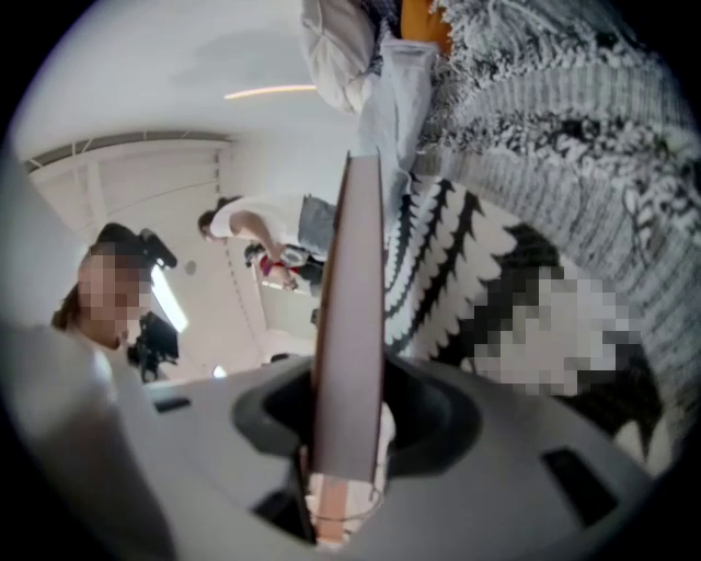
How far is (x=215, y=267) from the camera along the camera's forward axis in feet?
7.577

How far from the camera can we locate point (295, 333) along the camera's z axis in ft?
12.897

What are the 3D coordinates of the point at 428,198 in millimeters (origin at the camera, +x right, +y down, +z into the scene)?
(88, -89, 170)

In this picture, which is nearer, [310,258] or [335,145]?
[310,258]

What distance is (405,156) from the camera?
150mm

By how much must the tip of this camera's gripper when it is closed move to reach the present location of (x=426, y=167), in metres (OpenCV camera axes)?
(0.087, -0.171, 0.043)

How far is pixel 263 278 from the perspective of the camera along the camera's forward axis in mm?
3061

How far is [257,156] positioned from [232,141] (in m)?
0.525

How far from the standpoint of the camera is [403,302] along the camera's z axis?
225 mm

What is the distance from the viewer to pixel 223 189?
6.611ft

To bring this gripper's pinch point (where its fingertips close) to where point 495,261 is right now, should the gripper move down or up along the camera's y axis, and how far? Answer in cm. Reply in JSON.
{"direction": "up", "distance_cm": 6.1}

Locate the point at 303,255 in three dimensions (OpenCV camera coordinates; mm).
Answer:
(-386, -154, 1252)

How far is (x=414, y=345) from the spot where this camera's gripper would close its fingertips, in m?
0.096

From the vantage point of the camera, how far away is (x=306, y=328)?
374.1 cm

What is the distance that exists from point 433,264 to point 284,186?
2.465 metres

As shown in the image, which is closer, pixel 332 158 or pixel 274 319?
pixel 332 158

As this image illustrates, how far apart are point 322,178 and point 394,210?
6.961ft

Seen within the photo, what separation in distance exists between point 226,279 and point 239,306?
2.616ft

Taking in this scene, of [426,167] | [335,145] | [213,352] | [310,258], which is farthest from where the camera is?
[213,352]

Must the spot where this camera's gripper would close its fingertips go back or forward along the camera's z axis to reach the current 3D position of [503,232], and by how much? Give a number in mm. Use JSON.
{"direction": "back", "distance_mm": 39}

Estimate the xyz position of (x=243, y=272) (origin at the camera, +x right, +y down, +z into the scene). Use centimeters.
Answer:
(-215.2, -6.0, 287.5)

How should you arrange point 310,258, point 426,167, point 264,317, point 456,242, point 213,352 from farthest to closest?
1. point 264,317
2. point 213,352
3. point 310,258
4. point 426,167
5. point 456,242

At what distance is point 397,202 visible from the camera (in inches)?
8.16

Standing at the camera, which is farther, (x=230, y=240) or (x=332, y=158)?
(x=230, y=240)

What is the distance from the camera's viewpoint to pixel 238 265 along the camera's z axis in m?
2.767

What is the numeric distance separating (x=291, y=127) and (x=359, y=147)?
88.27 inches

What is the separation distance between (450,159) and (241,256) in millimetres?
3380
